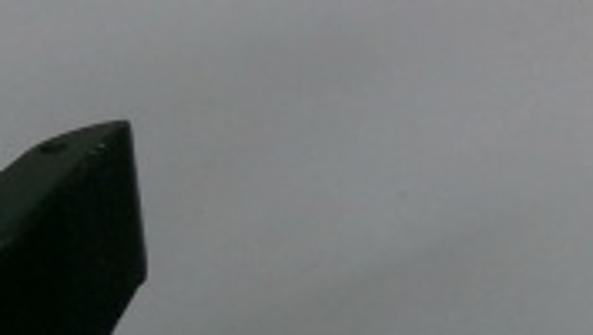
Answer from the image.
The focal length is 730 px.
the spot at pixel (323, 102) camera distance: 18.9 centimeters
the spot at pixel (390, 38) range from camera: 20.3 centimeters
the spot at pixel (61, 329) depth (from camera): 8.1 centimeters
the spot at pixel (232, 82) depth (from camera): 19.2 centimeters
viewer distance to the spot at pixel (541, 236): 17.0 centimeters
estimated depth of the spot at pixel (517, 175): 17.9 centimeters
